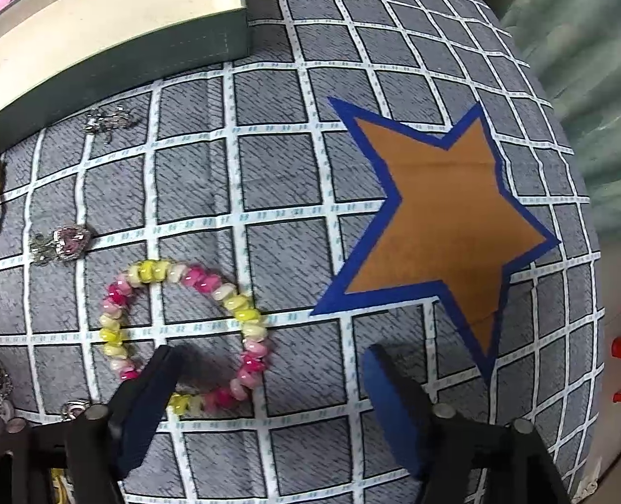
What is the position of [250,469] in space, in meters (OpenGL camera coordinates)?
(-0.023, -0.095, -0.107)

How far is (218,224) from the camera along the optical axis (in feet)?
0.407

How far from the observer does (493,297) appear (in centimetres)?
13.7

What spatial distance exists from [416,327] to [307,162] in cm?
8.8

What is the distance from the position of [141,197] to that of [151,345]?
2.60 inches

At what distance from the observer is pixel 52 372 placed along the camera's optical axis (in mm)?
99

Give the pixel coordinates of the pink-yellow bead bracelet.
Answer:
(183,331)

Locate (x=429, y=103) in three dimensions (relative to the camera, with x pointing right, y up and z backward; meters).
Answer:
(0.071, 0.086, -0.153)

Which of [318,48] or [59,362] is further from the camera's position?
[318,48]

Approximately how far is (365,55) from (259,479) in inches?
9.05

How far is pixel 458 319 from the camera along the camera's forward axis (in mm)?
132

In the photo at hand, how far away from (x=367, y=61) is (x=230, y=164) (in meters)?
0.105

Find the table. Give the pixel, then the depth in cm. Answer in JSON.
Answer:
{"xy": [302, 479], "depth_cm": 10.8}

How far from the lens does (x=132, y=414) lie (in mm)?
62

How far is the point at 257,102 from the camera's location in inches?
5.38

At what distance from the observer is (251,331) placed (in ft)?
0.376

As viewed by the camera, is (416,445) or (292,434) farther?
(292,434)

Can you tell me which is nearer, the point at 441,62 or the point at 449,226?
the point at 449,226

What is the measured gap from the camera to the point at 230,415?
4.34 inches
